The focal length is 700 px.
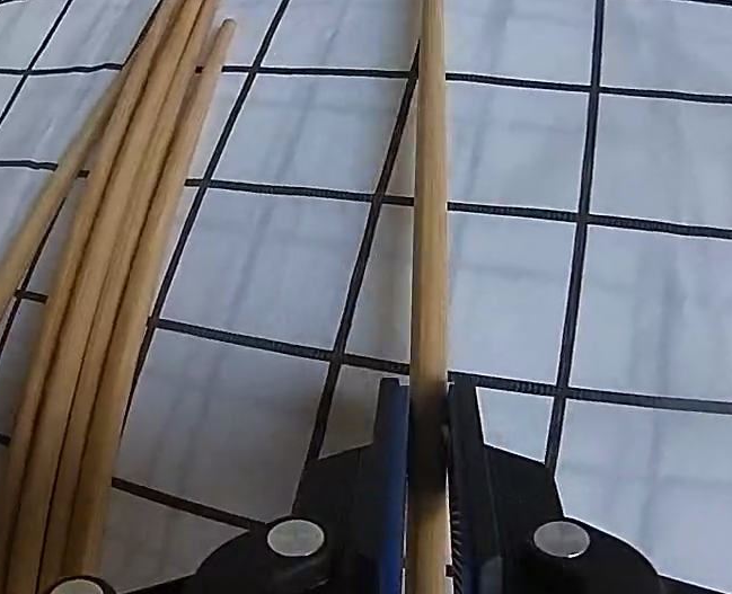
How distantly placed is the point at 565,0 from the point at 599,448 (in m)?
0.123

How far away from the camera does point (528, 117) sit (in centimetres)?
16.2

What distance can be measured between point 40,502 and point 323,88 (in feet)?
0.417

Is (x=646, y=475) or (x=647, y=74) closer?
(x=646, y=475)

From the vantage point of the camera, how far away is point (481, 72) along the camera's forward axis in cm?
17.2

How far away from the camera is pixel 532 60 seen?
17.0 centimetres

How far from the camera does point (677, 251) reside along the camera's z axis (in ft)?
0.457

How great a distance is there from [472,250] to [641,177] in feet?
0.141

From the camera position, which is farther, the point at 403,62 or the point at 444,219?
the point at 403,62

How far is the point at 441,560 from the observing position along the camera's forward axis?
0.114 m

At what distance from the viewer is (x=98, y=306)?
0.163 m

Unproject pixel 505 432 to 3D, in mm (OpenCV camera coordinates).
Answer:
(27, 27, 134)

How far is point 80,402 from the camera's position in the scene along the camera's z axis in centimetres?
15.3

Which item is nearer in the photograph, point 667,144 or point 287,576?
point 287,576

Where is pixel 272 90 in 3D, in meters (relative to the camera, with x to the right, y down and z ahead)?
(-0.026, -0.056, 0.184)

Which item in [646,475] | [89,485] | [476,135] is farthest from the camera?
[476,135]

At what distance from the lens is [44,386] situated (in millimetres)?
155

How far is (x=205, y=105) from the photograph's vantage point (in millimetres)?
185

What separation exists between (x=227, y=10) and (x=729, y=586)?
8.11 inches

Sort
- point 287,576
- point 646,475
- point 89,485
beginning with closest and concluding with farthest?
point 287,576 → point 646,475 → point 89,485

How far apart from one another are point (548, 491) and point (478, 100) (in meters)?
0.110

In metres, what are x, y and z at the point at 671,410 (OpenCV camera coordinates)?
(0.060, 0.023, 0.127)

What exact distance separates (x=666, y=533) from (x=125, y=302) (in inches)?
5.12
